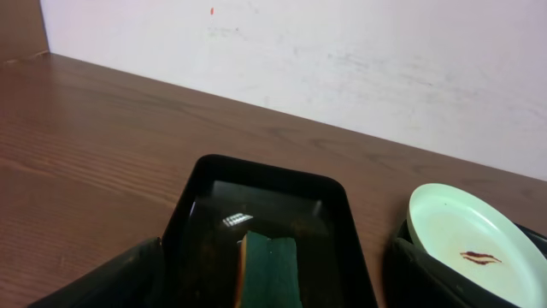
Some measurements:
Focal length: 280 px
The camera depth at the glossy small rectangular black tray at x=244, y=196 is 35.6 cm.
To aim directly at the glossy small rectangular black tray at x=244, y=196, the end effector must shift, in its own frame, down.
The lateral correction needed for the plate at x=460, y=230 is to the right.
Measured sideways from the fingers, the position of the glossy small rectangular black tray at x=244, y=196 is 4.1 cm to the left.
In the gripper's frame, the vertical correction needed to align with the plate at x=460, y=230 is 18.0 cm down.
